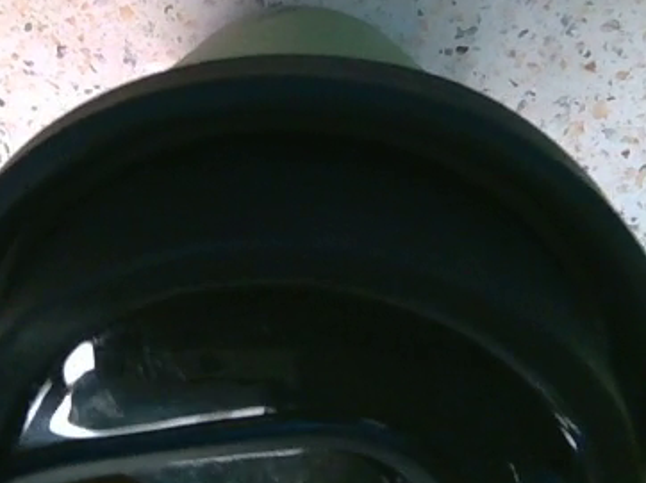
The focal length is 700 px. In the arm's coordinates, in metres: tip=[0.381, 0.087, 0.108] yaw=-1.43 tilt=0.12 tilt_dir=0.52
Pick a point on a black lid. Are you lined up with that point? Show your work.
Black lid: pixel (293, 293)
Where the gripper would land: (270, 398)
Offset right in the image ~ 0.003 m
Offset up in the image ~ 0.030 m
Image right, in the arm's axes = (cos(yaw), sin(yaw)) = (cos(-1.43), sin(-1.43)) = (0.140, -0.990)
Image up, in the arm's axes = (-sin(yaw), cos(yaw)) = (0.990, 0.140)
Move = offset right * image right + offset up * image up = 0.003 * (0.140, -0.990) + 0.030 * (0.990, 0.140) = (0.030, 0.001) m
Target = tip + move = (0.381, 0.087) + (0.030, 0.001) = (0.411, 0.088) m
Length of the move = sqrt(0.030**2 + 0.001**2) = 0.030 m
Lined up (within 0.02 m)? 0.030 >= 0.02, so no
